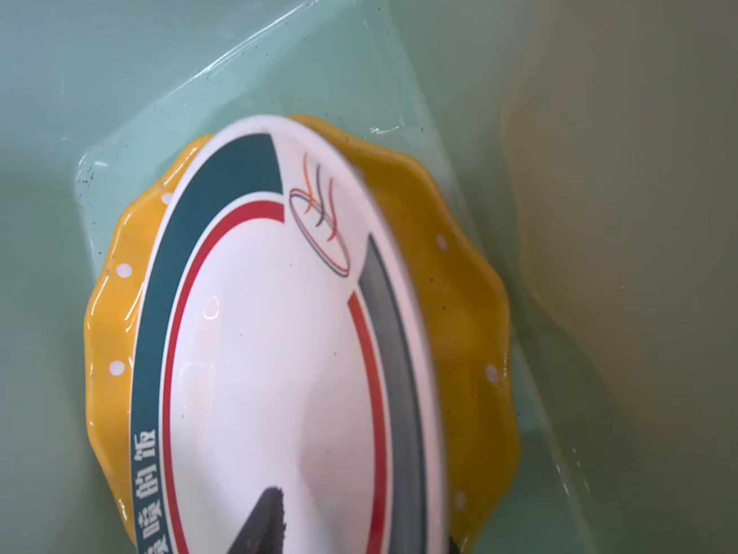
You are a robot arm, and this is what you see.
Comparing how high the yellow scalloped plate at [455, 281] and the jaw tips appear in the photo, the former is higher.
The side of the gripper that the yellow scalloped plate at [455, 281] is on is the right.
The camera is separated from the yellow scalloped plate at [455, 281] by 0.130 m.
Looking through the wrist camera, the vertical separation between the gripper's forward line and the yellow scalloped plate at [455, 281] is 0.032 m up.
